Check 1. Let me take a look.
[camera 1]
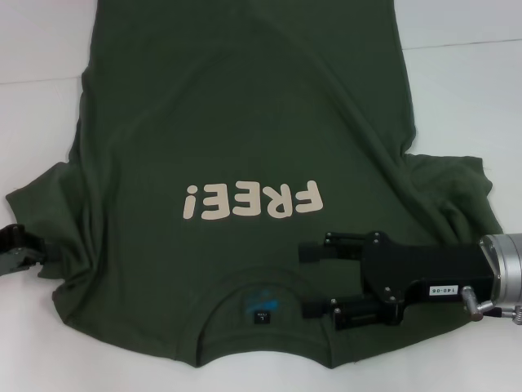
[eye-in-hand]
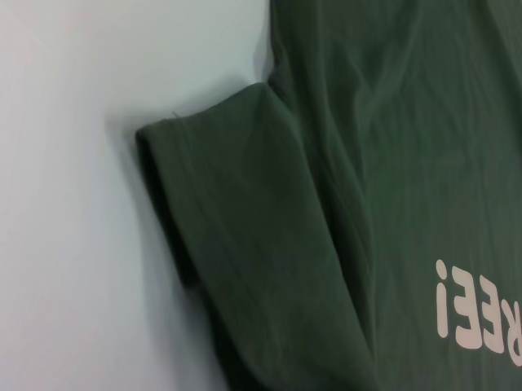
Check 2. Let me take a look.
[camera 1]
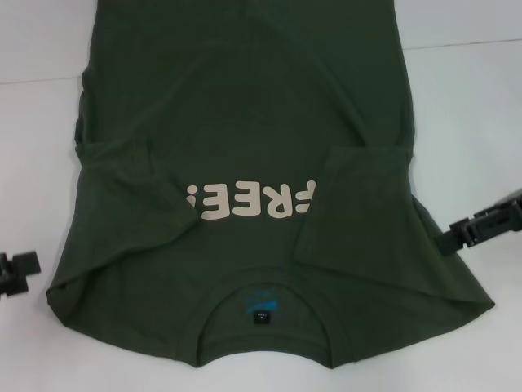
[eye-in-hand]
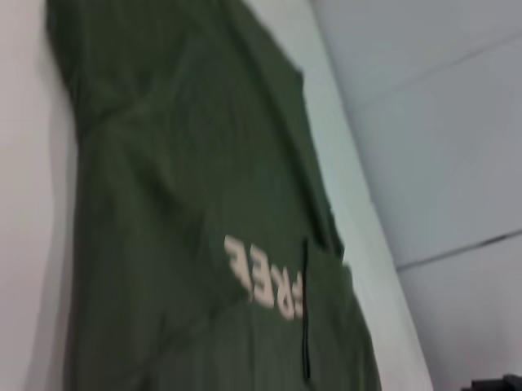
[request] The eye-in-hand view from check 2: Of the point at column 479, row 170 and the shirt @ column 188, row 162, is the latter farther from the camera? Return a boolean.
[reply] false
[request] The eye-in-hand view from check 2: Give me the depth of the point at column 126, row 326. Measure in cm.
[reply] 26.3 cm
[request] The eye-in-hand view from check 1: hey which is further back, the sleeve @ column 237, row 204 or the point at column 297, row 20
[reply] the point at column 297, row 20
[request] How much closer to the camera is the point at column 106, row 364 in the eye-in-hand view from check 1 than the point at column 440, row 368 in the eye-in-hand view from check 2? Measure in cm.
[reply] 74.6 cm
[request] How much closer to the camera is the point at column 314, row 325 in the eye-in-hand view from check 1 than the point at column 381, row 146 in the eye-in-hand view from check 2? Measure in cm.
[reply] 86.4 cm
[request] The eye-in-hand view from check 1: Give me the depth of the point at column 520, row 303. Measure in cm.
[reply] 40.9 cm
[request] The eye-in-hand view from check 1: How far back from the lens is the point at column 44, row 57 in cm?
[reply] 16.7 cm
